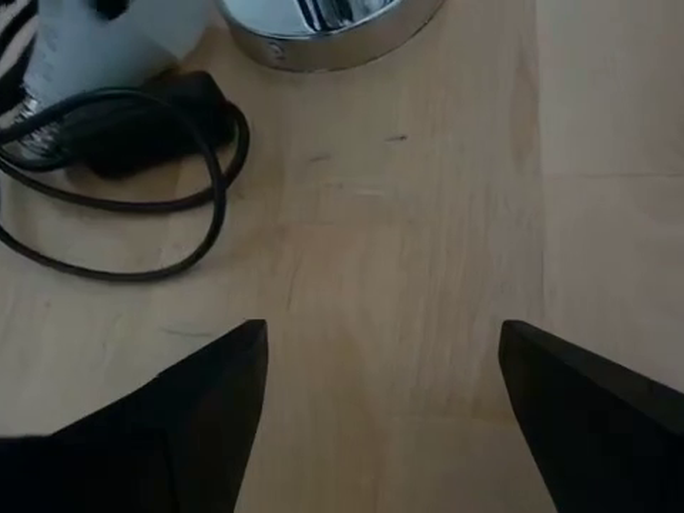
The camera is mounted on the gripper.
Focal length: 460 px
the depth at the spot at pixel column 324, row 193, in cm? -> 18.5 centimeters
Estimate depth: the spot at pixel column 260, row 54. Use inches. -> 7.9 inches
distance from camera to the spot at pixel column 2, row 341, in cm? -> 18.5 centimeters
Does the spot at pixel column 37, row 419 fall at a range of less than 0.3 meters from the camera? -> yes
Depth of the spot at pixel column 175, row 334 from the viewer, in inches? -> 6.8 inches
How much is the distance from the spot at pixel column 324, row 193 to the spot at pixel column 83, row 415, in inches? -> 4.8 inches
